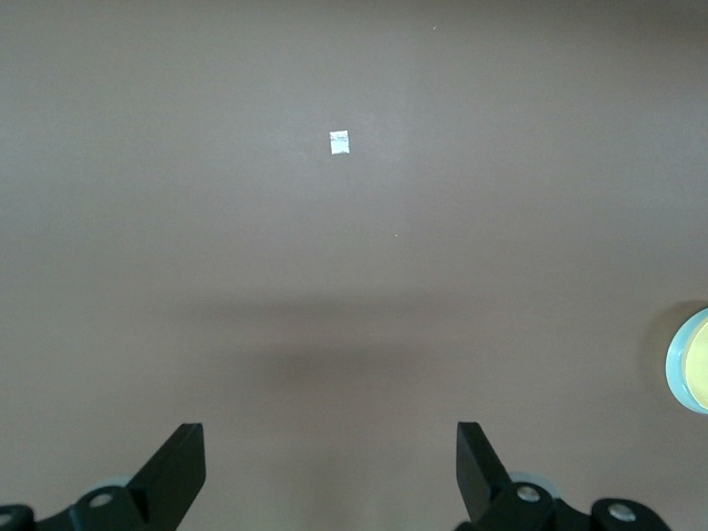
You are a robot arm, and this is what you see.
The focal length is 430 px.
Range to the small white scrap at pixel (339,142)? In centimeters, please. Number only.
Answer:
58.2
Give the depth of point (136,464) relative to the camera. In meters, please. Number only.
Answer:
0.633
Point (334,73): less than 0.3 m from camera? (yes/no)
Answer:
No.
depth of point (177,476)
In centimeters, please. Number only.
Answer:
12.8
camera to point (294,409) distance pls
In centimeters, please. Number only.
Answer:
63.4
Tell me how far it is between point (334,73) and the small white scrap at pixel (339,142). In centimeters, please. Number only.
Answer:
8.9
